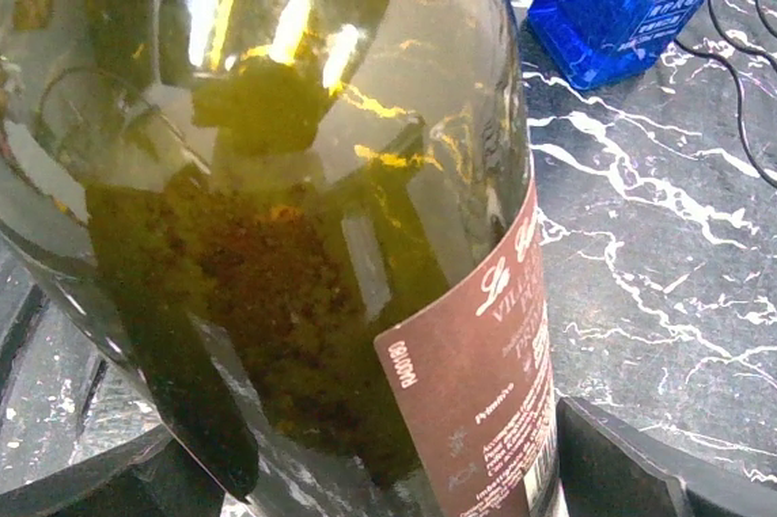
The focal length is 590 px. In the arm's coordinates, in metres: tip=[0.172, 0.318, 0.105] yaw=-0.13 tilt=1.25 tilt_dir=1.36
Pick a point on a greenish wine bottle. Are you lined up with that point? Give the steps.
Greenish wine bottle: at (247, 159)
Going straight down, the gripper lands at: (395, 407)
Gap right in the picture ≈ -0.036 m
Gap up in the picture ≈ -0.001 m
Picture right, in the arm's axes = (cos(yaw), sin(yaw)) = (cos(-0.13), sin(-0.13)) = (0.992, -0.130)
Picture up, in the arm's axes = (-sin(yaw), cos(yaw)) = (0.130, 0.992)
Move = gap right * picture right + gap up * picture up = -0.036 * (0.992, -0.130) + (-0.001) * (0.130, 0.992) = (-0.036, 0.004) m
Goal = tip + move = (0.172, 0.318) + (-0.036, 0.004) = (0.136, 0.322) m
Distance to move = sqrt((-0.036)^2 + 0.004^2) = 0.036 m
Lined up (within 0.02 m)? 0.036 >= 0.02, so no
